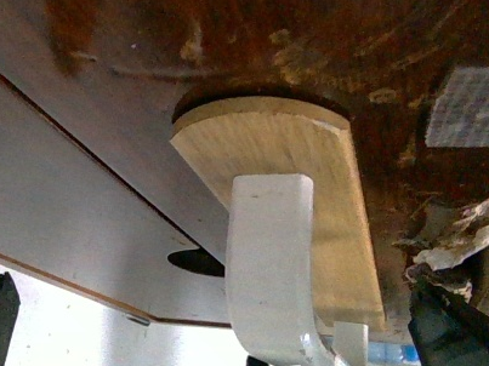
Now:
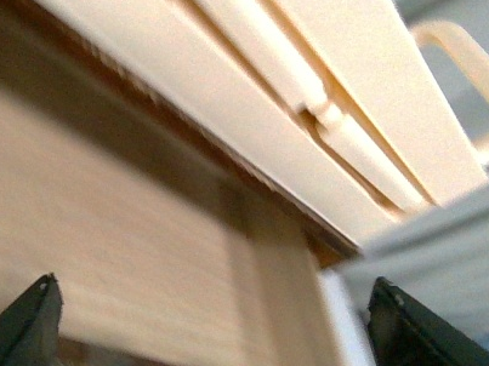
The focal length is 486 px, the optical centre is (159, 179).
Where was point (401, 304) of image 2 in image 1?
on the gripper
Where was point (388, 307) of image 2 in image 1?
on the gripper
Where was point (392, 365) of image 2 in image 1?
on the gripper
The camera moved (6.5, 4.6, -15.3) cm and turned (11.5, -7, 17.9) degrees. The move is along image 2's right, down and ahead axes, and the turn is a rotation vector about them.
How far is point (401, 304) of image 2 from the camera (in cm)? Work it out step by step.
Match in image 1: it moves with the camera, so can't triangulate
Depth ≈ 8.8 cm
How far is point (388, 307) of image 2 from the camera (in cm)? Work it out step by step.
Match in image 1: it moves with the camera, so can't triangulate
Depth ≈ 9.1 cm
